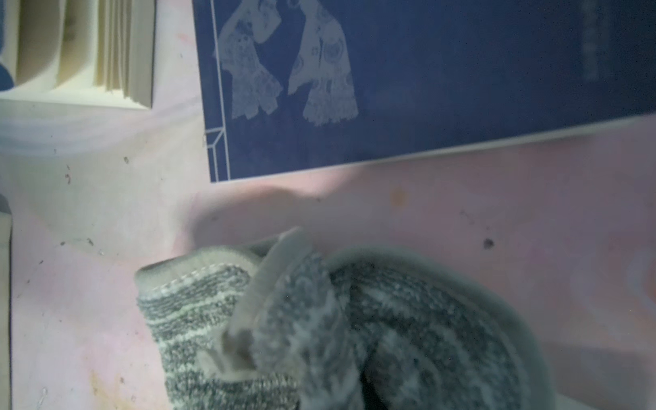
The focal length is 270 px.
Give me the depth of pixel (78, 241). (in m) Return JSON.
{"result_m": 0.142}

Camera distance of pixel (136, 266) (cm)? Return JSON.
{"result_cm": 13.2}

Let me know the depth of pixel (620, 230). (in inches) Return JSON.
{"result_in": 3.2}

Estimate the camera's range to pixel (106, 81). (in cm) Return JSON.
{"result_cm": 10.5}

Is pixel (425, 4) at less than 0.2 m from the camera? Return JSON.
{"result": true}

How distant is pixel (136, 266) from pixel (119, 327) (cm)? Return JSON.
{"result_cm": 3.5}

